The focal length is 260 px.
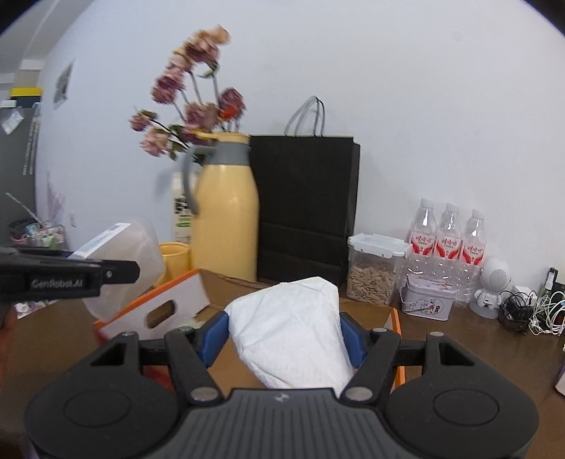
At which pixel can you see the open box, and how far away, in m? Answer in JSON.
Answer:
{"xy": [159, 311], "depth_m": 0.344}

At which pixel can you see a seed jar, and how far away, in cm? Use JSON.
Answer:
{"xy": [374, 270], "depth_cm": 48.6}

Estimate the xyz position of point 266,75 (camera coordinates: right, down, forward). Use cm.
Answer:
(-4.5, -49.0, 59.7)

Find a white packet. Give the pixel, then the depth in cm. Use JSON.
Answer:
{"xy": [293, 328], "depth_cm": 11.8}

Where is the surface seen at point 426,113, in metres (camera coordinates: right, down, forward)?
(0.328, -0.323, 0.470)

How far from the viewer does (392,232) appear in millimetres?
580

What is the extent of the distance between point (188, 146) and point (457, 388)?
704mm

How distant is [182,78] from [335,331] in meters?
0.573

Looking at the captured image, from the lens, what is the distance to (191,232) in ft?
1.637

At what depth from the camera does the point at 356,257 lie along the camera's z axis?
504mm

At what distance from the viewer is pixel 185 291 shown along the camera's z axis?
0.400 meters

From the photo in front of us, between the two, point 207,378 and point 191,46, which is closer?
point 207,378

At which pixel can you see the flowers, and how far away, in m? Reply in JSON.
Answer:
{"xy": [201, 116], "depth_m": 0.477}

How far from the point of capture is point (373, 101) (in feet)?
1.686

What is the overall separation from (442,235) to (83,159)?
163.2cm

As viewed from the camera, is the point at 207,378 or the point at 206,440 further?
the point at 207,378

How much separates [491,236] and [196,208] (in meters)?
0.647

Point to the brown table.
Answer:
[470, 346]

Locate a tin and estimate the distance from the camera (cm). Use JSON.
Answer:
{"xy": [427, 298], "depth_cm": 45.1}

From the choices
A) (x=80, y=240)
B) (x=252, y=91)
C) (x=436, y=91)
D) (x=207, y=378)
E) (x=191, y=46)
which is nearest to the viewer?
(x=207, y=378)

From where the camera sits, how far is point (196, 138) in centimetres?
51.0

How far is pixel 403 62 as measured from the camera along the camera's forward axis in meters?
0.450

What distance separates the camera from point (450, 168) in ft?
1.583
